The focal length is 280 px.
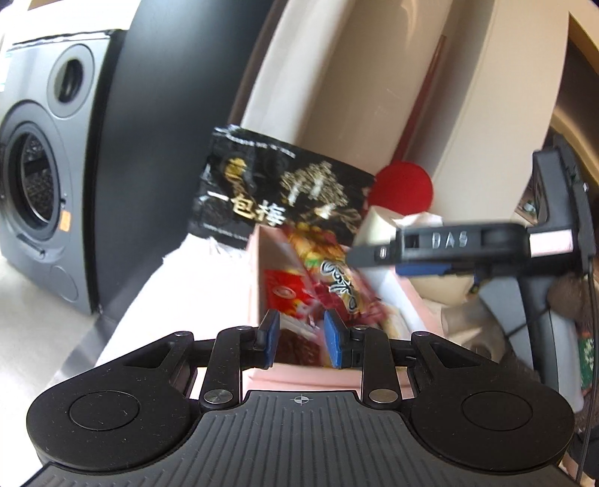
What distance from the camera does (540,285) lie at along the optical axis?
0.132 m

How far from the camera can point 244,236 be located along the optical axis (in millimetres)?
385

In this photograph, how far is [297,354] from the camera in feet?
0.691

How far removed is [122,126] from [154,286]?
42.9 centimetres

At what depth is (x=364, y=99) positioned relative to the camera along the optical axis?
0.709 metres

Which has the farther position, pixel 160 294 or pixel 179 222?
pixel 179 222

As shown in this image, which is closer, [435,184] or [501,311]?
[501,311]

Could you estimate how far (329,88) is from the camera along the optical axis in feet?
2.226

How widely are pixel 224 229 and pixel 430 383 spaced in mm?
353

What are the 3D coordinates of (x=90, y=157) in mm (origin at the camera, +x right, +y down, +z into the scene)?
(-490, -211, 496)

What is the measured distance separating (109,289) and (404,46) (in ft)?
3.704

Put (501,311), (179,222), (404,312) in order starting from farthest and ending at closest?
(179,222) > (404,312) > (501,311)

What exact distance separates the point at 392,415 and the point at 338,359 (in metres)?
0.050

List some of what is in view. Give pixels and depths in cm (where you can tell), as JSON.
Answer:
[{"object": "pink box", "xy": [258, 278], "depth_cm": 23.1}, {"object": "grey washing machine", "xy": [34, 187]}, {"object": "large black snack bag", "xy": [281, 199], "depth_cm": 38.3}]

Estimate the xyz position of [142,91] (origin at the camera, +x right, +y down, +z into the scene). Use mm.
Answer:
(-316, -313, 435)

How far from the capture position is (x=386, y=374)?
71 millimetres

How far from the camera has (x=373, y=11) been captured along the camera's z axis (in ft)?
1.867

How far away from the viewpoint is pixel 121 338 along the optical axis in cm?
19.9
